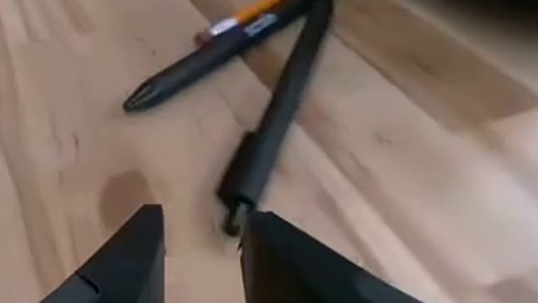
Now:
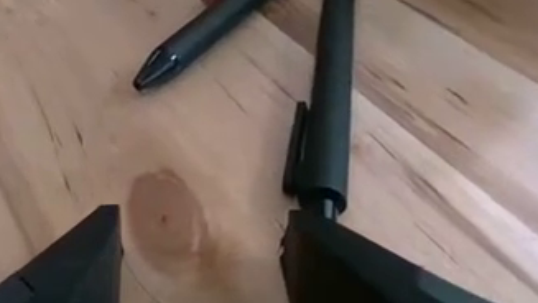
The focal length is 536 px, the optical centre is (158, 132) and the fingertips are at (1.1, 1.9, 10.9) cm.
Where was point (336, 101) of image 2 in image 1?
[274, 132]
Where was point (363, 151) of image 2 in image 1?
[292, 174]
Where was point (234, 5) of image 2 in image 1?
[217, 51]
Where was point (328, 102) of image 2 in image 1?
[267, 133]
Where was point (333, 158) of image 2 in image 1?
[255, 174]
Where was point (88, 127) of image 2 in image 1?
[84, 137]
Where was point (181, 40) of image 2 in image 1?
[168, 76]
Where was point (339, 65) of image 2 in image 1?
[286, 105]
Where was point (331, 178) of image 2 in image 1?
[249, 188]
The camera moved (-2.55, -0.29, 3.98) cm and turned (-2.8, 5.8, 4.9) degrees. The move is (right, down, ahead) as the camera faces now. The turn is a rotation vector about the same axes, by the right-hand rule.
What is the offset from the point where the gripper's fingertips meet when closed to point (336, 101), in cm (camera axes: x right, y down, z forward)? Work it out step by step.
Same point in image 1: (274, 132)
Lens distortion: small
With the camera's turn undone = (274, 132) rotated by (2.8, -5.8, -4.9) degrees = (217, 99)
Shift in x = 217 - 336 = -119 px
Pixels from centre = 217 - 158 = 59 px
Depth = (focal length · move right - pixels from centre · move ahead) / shift = (536 · (-2.55) - 59 · 3.98) / (-119) = (-1366.8 - 234.82) / (-119) = -1601.62 / (-119) = 13.5 cm
Right of the camera = (x - centre x) · depth / focal length = (336 - 158) · 13.5 / 536 = 4.5 cm
Down from the camera = (y - centre y) · depth / focal length = (101 - 132) · 13.5 / 536 = -0.8 cm
Offset = (right, down, depth) - fingertips = (4.5, -0.8, 13.5) - (1.1, 1.9, 10.9) = (3.4, -2.7, 2.6) cm
Would the fingertips close on that exact spot? no
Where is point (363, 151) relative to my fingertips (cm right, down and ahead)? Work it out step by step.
Same point in image 1: (292, 174)
Lens distortion: small
With the camera's turn undone = (292, 174) rotated by (2.8, -5.8, -4.9) degrees = (237, 138)
Shift in x = 237 - 363 = -126 px
Pixels from centre = 237 - 158 = 79 px
Depth = (focal length · move right - pixels from centre · move ahead) / shift = (536 · (-2.55) - 79 · 3.98) / (-126) = (-1366.8 - 314.42) / (-126) = -1681.22 / (-126) = 13.3 cm
Right of the camera = (x - centre x) · depth / focal length = (363 - 158) · 13.3 / 536 = 5.1 cm
Down from the camera = (y - centre y) · depth / focal length = (151 - 132) · 13.3 / 536 = 0.5 cm
Offset = (right, down, depth) - fingertips = (5.1, 0.5, 13.3) - (1.1, 1.9, 10.9) = (4.0, -1.4, 2.4) cm
Would the fingertips close on that exact spot? no
